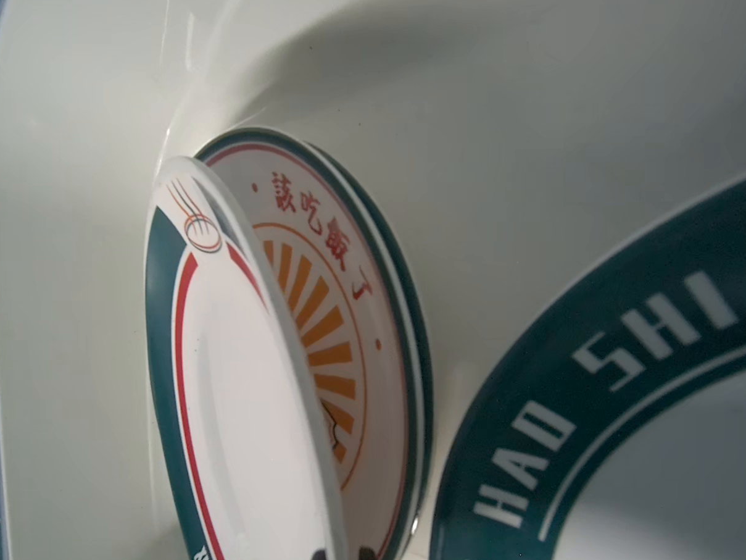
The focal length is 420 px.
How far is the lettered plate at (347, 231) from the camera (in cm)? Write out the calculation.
Real span ≈ 12.2 cm
Edge pixels: (271, 130), (418, 509)
Span in pixels = √((418 − 271)² + (509 − 130)²) = 407 px
Depth = focal length × real span / span in pixels = 420 × 12.2 / 407 = 12.6 cm
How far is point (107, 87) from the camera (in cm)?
17.4
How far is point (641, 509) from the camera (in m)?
0.09
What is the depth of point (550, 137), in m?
0.10
